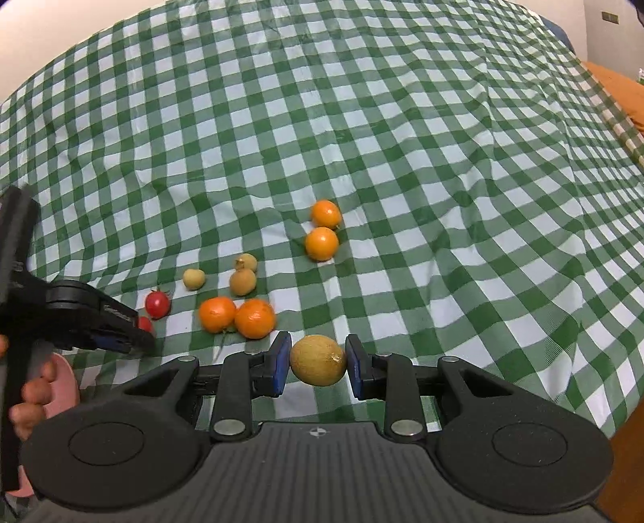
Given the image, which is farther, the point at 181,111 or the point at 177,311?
the point at 181,111

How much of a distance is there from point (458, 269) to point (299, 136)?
12.40 inches

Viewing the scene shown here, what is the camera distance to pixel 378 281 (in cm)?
31.6

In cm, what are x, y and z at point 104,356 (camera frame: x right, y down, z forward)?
(-25.5, 10.4, 27.8)

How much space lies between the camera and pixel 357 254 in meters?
0.35

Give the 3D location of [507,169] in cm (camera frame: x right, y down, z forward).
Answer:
(27.9, -14.7, 36.5)

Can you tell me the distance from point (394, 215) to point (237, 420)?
356 millimetres

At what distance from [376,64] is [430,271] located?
0.41 m

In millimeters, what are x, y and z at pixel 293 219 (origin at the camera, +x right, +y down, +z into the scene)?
(-36, -69, 408)

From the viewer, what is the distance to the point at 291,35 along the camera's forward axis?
0.45 m

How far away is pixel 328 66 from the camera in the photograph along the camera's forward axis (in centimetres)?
45.4

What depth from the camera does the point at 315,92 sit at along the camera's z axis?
45.2 centimetres

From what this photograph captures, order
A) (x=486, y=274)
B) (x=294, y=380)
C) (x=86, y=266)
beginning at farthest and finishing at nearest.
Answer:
(x=86, y=266), (x=486, y=274), (x=294, y=380)

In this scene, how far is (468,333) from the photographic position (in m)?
0.24

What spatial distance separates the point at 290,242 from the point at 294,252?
0.056 ft

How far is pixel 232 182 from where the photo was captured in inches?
17.11

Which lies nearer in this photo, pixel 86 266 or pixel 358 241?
pixel 358 241

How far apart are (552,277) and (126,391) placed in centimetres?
34.1

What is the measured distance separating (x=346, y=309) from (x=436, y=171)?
248mm

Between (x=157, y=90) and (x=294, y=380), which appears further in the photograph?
(x=157, y=90)

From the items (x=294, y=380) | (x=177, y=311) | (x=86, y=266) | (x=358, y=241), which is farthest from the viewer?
(x=86, y=266)

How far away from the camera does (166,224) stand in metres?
0.42

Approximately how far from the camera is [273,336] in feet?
0.90
